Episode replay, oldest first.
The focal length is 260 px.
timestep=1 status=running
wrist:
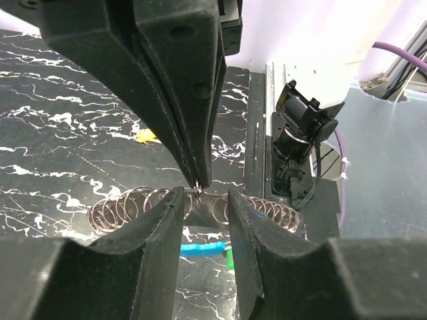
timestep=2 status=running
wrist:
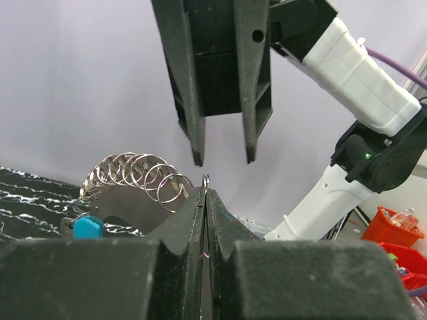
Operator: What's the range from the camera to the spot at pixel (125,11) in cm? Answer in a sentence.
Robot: It's roughly 53.7 cm from the lens.
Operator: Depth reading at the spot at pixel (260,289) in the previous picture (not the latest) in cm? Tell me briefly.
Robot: Around 6.2 cm.
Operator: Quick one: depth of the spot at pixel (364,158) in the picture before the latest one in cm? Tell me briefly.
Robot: Roughly 50.7 cm.
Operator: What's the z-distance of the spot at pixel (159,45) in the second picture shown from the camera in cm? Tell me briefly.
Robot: Close to 56.7 cm.
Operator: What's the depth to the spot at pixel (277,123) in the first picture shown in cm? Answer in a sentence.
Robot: The spot at pixel (277,123) in the first picture shown sits about 52.9 cm away.
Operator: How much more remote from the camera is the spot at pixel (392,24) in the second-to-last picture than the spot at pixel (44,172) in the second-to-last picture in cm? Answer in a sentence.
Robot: The gap is 14.5 cm.
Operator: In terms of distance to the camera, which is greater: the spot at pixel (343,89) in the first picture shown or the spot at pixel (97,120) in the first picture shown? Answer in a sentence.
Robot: The farther one is the spot at pixel (97,120) in the first picture shown.
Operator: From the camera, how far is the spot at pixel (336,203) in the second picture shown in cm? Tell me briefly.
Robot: Roughly 39.5 cm from the viewpoint.
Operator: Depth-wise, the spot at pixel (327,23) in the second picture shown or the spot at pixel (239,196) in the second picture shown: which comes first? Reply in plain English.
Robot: Going with the spot at pixel (327,23) in the second picture shown.
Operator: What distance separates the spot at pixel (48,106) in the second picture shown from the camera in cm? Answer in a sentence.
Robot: The camera is 62.8 cm from the spot at pixel (48,106) in the second picture shown.
